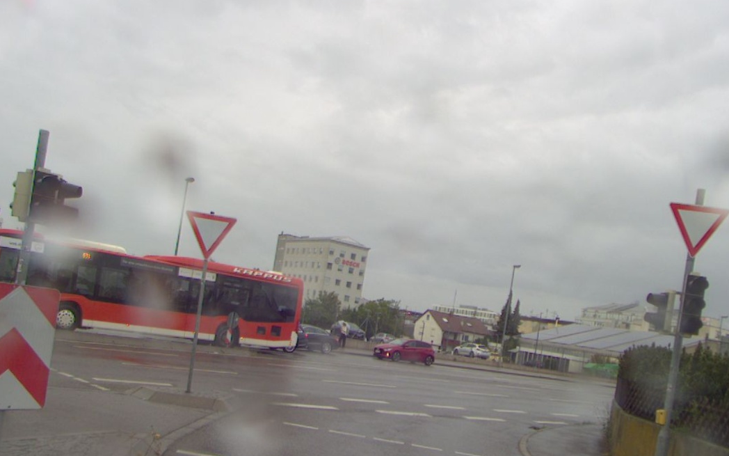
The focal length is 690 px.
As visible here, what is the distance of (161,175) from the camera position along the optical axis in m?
11.2

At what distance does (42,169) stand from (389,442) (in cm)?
613

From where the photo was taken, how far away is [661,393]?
1111 cm

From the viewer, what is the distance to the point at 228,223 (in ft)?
37.7

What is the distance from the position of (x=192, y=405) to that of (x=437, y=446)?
4039mm

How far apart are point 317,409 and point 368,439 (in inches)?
116

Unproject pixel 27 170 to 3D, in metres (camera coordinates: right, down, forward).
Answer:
(-4.11, -0.65, 8.61)

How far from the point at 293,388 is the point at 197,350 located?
7297 millimetres

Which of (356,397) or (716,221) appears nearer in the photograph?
(716,221)

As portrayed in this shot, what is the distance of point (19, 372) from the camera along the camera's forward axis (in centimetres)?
419

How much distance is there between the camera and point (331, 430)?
10757 mm

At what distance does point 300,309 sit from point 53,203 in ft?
67.7

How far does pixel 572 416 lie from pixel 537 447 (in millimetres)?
10372

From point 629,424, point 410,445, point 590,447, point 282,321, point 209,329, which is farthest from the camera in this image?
point 282,321

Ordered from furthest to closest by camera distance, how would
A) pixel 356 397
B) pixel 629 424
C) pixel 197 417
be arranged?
pixel 356 397 > pixel 629 424 > pixel 197 417

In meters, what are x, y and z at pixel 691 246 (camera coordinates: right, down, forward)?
(4.68, 0.27, 9.79)

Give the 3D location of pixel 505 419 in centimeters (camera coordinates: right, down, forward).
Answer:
(384, 499, 1814)

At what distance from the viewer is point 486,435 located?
45.5ft

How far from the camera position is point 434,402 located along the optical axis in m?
19.5

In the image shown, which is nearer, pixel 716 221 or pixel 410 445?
pixel 716 221

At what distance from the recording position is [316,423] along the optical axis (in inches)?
451

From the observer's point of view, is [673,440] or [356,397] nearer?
[673,440]

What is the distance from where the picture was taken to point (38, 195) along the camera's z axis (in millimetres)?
8266
